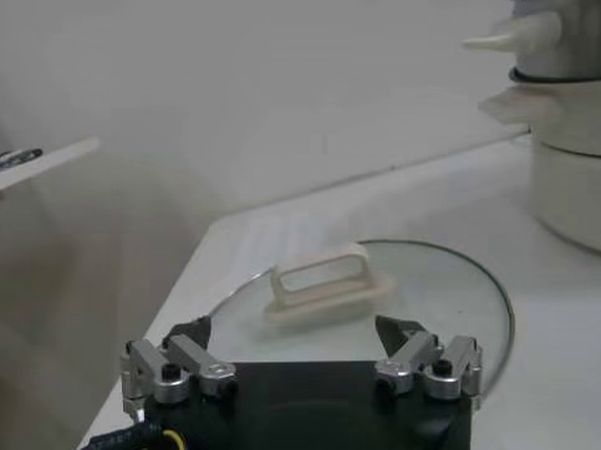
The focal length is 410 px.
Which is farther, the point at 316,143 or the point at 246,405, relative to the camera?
the point at 316,143

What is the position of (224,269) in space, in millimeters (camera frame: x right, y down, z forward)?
(-102, 59, 543)

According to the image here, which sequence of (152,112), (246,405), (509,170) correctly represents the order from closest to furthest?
1. (246,405)
2. (509,170)
3. (152,112)

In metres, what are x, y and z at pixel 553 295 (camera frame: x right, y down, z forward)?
(0.195, 0.054, 0.328)

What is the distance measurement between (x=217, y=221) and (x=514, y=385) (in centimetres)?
56.3

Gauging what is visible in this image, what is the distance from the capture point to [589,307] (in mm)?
307

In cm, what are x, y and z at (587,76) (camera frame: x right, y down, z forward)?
(20.0, -10.4, 29.8)

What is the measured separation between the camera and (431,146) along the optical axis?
2.309ft

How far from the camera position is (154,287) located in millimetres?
825

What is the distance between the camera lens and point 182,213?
0.761 m

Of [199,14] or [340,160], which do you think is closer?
[199,14]

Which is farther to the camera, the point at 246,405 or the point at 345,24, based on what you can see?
the point at 345,24

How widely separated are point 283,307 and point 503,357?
0.555 feet

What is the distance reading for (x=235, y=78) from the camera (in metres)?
0.667

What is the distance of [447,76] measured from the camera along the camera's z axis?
0.660m

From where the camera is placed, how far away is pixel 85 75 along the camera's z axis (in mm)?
667

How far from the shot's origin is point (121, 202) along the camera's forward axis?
0.754 m

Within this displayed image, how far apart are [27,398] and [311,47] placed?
3.421ft

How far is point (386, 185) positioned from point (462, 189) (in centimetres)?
12.4

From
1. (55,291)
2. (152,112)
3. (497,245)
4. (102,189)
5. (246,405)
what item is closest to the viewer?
(246,405)

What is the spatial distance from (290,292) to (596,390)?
0.217m

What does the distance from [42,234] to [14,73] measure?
30.4cm

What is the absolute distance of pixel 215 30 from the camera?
639 mm
